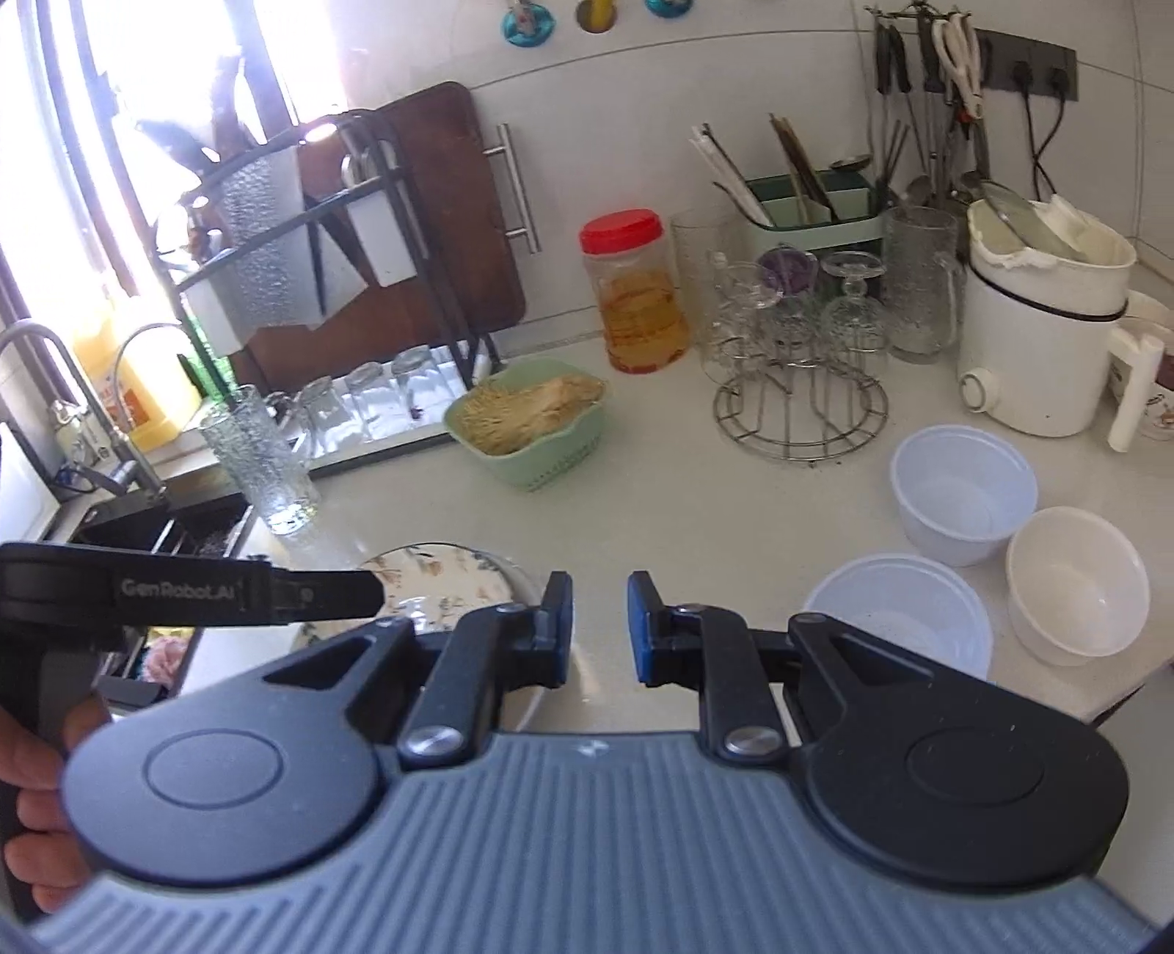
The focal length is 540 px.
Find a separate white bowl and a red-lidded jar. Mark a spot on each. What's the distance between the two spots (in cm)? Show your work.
Separate white bowl: pixel (963, 488), depth ≈ 36.6 cm
Red-lidded jar: pixel (625, 253), depth ≈ 53.5 cm
Difference across the image ≈ 35.5 cm
Depth difference = 53.5 - 36.6 = 16.9 cm
Total distance = √(difference across the image² + depth difference²) = √(35.5² + 16.9²) = 39.3 cm
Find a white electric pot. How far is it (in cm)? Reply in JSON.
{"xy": [1041, 332], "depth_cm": 32.0}
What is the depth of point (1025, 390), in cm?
36.0
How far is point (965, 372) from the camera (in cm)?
40.3
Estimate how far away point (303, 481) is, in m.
0.540
